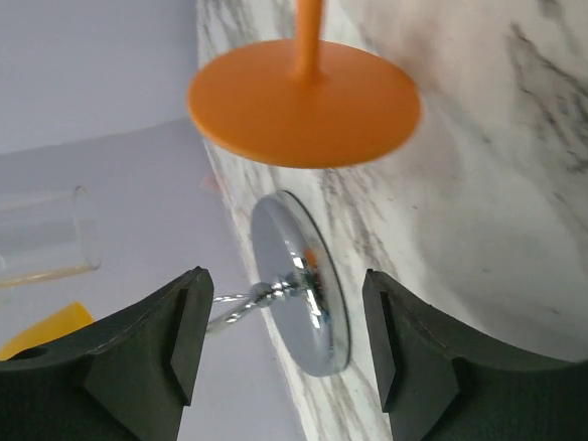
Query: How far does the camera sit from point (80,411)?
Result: 6.4 centimetres
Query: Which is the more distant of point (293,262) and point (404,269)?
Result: point (293,262)
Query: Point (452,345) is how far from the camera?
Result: 7.6 centimetres
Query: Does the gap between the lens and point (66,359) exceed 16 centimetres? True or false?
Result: false
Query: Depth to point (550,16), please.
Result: 8.7 centimetres
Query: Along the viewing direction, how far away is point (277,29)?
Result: 23.4 centimetres
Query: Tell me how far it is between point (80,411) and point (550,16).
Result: 12.3 centimetres
